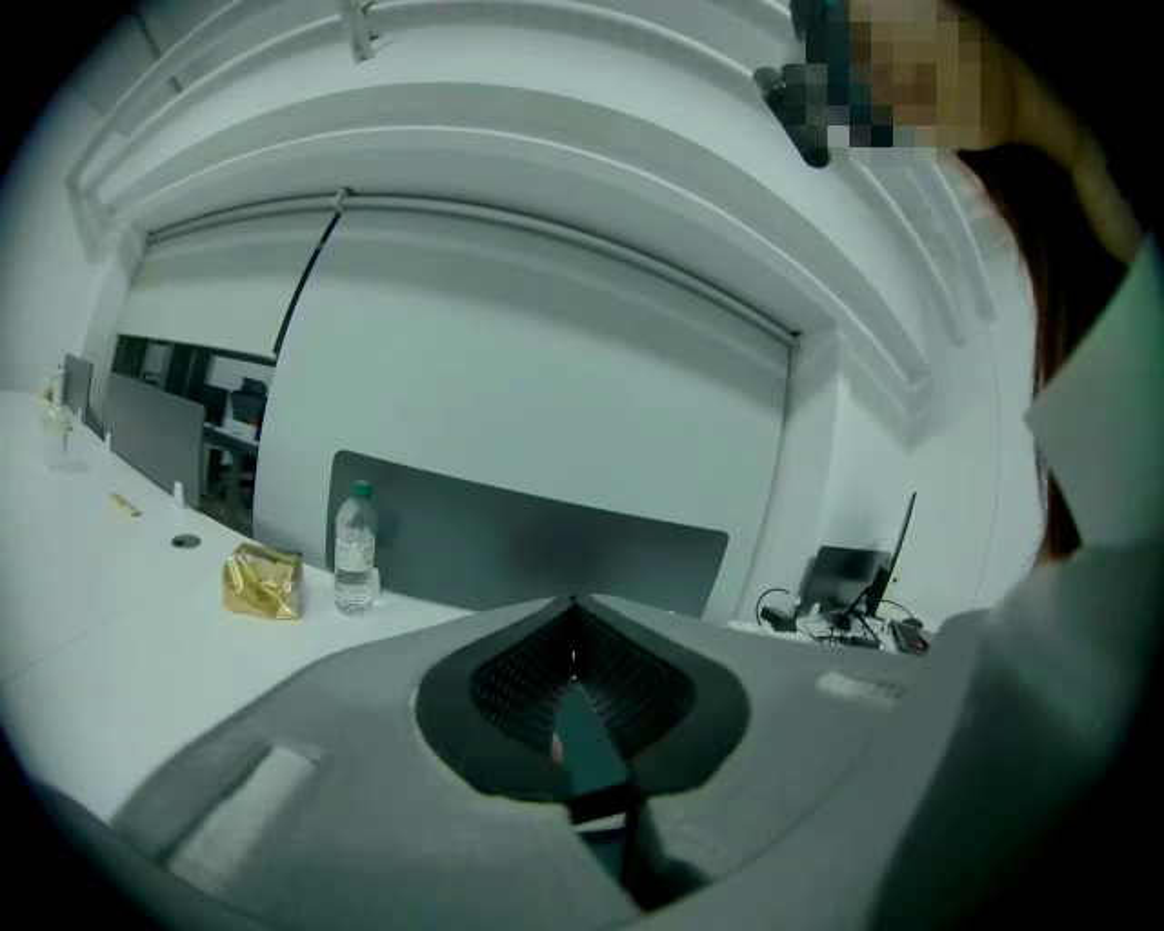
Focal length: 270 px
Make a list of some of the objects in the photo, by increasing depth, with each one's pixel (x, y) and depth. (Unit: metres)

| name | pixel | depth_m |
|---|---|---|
| clear plastic bottle | [357, 522] | 0.346 |
| gray desk divider | [457, 542] | 0.452 |

